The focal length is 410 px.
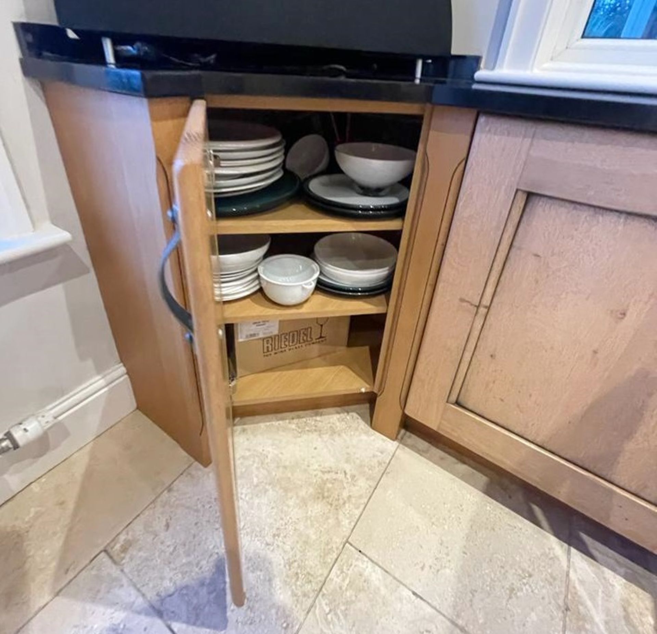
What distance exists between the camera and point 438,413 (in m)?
1.01

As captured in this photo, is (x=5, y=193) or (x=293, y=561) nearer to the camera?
(x=5, y=193)

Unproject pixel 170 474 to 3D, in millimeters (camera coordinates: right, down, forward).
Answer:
(-408, 408, 1054)

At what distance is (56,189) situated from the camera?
32.2 inches

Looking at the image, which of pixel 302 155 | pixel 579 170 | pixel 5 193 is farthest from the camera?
pixel 302 155

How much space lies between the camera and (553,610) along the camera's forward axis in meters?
0.85

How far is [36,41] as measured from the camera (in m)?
0.69

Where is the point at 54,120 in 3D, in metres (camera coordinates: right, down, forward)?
(-0.51, -0.36, 0.76)

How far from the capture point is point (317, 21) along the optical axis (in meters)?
0.72

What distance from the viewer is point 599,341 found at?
73cm

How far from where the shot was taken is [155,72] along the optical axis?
0.54 meters

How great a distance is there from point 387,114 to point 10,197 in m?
0.85

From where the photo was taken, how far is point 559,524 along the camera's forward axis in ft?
3.31

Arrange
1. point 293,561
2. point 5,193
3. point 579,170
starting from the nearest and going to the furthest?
point 579,170
point 5,193
point 293,561

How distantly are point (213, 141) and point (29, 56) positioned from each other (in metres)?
0.32

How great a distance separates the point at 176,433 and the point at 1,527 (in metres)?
0.41

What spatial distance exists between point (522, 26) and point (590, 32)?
0.13 metres

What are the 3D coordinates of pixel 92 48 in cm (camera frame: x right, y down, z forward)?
(-44, -50, 77)

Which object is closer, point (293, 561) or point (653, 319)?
point (653, 319)

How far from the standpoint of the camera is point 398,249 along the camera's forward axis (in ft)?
3.68

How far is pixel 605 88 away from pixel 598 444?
650 millimetres

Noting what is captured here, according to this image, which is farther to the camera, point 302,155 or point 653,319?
point 302,155

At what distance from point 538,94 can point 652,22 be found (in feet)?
1.01
